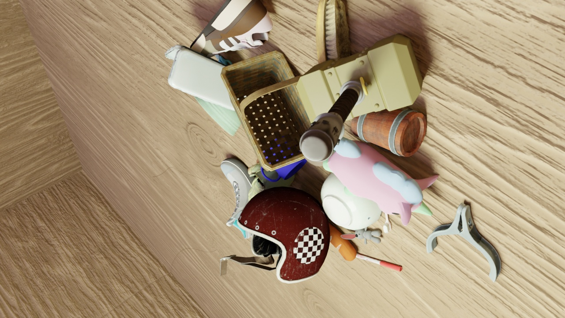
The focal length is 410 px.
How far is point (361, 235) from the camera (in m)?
0.971
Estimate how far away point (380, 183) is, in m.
0.717
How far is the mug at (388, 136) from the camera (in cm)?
74.5
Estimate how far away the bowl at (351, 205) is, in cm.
93.7
